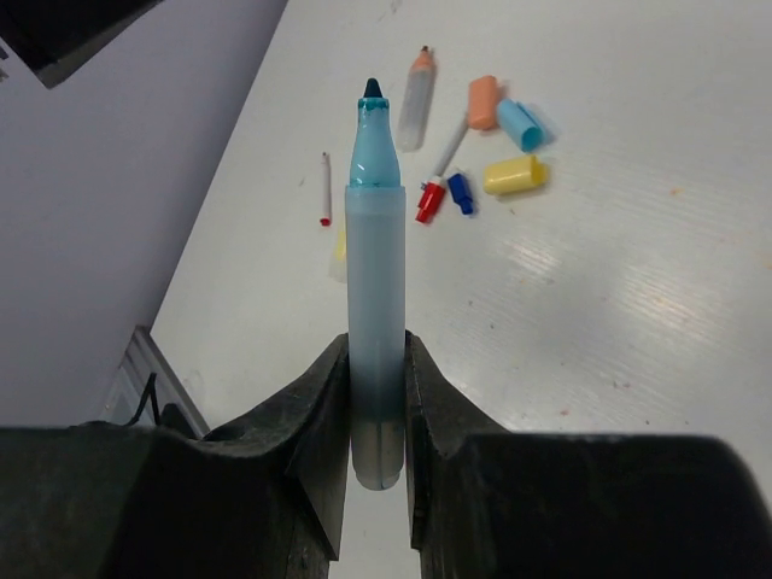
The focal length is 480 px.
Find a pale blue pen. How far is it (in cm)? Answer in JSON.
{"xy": [374, 192], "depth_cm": 10.5}
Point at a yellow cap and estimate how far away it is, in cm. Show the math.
Position in the image: (521, 174)
Opposite edges: (484, 183), (547, 167)
Span in the image = √((547 - 484)² + (183 - 167)²) = 65 px
Actual span ≈ 4.6 cm
Distance = focal length · actual span / span in the image = 480 · 4.6 / 65 = 34.0 cm
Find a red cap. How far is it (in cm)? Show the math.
Position in the image: (436, 192)
Opposite edges: (422, 222), (440, 178)
Span in the image = √((440 - 422)² + (222 - 178)²) = 48 px
Actual span ≈ 4.0 cm
Distance = focal length · actual span / span in the image = 480 · 4.0 / 48 = 40.0 cm
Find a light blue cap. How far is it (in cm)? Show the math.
Position in the image: (519, 123)
Opposite edges: (499, 104), (540, 145)
Span in the image = √((540 - 499)² + (145 - 104)²) = 58 px
Actual span ≈ 4.5 cm
Distance = focal length · actual span / span in the image = 480 · 4.5 / 58 = 37.2 cm
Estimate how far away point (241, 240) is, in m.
0.60
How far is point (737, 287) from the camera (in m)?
0.25
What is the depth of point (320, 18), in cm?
60.0
